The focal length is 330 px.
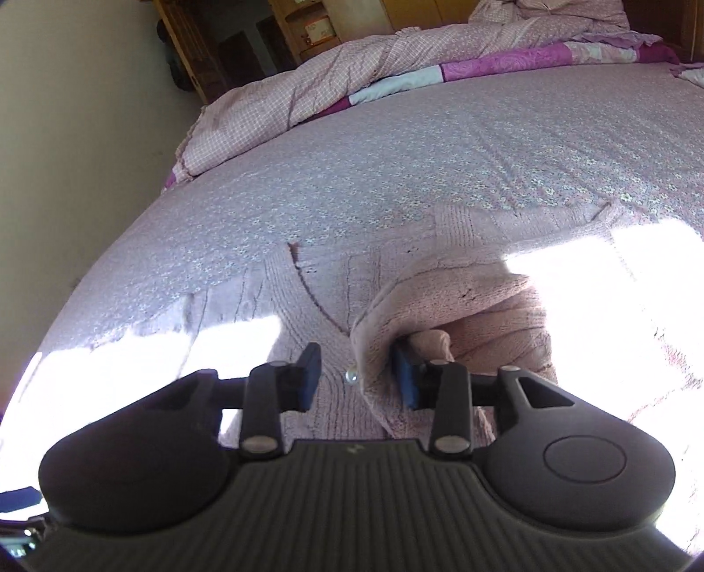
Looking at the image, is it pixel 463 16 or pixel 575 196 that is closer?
pixel 575 196

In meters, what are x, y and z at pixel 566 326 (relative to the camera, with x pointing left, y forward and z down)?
(-0.126, 0.167, 0.032)

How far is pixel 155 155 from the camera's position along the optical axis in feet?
6.424

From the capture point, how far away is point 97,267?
2.112 ft

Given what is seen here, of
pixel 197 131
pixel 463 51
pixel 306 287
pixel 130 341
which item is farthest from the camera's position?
pixel 197 131

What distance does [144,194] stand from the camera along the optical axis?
184.4 cm

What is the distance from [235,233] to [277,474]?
0.425 m

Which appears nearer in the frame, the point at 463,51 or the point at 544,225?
the point at 544,225

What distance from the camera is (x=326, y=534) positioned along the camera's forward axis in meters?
0.036

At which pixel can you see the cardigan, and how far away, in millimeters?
(440, 299), 147 millimeters

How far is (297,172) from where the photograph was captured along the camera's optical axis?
1.767 feet

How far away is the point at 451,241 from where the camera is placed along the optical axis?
10.17 inches

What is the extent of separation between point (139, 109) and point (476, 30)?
2291 millimetres

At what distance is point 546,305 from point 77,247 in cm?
204.5

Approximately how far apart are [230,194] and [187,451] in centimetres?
60.4

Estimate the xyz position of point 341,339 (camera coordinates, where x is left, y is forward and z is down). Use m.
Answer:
(0.011, 0.222, 0.045)

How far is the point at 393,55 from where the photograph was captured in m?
0.783

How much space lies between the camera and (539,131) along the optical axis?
0.365 m
